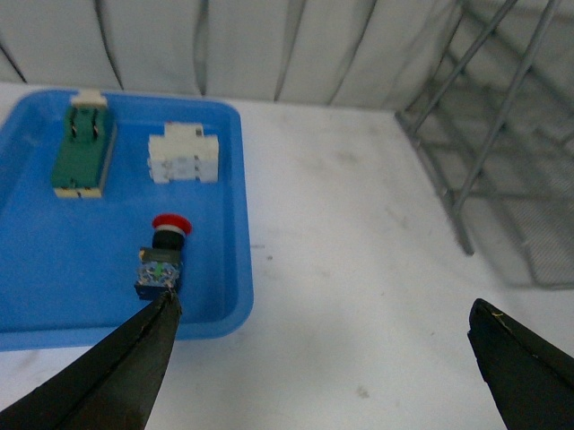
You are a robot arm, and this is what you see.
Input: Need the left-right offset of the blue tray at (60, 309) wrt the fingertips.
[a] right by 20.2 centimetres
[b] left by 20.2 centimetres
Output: b
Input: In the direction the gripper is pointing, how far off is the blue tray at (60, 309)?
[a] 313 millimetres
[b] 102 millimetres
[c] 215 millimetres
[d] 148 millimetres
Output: d
